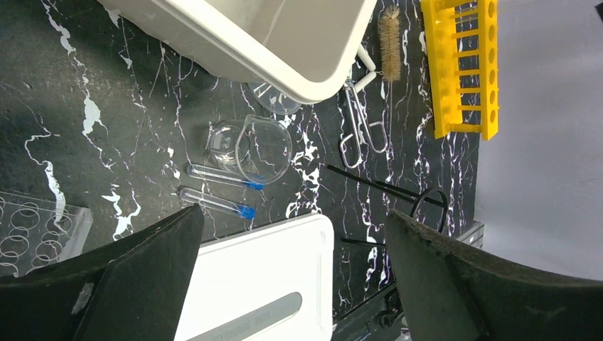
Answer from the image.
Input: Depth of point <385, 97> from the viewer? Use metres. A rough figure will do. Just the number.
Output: 0.46
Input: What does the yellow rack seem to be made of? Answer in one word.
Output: Plastic
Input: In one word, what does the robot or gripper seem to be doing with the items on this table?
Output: Sorting
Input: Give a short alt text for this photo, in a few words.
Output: Gripper above lab equipment on a marbled surface
